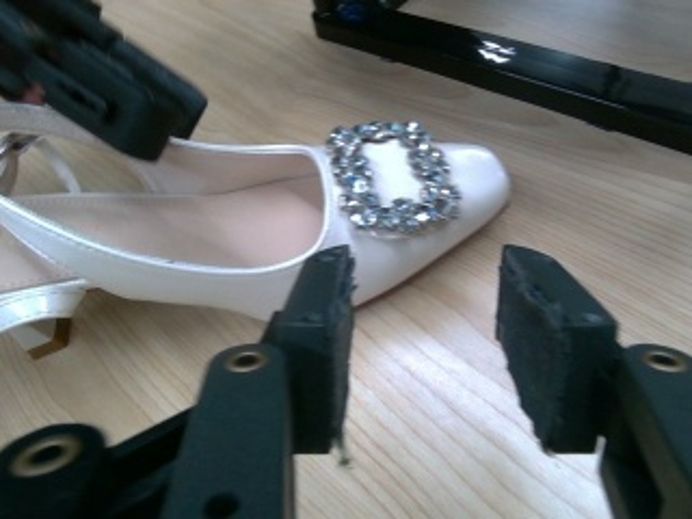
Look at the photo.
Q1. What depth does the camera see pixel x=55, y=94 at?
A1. 6.3 inches

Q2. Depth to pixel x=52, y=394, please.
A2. 8.0 inches

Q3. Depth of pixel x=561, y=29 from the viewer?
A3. 10.0 inches

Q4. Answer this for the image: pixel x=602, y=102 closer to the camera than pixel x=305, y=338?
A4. no

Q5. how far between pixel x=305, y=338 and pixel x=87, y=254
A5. 4.0 inches

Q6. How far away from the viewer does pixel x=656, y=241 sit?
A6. 6.7 inches

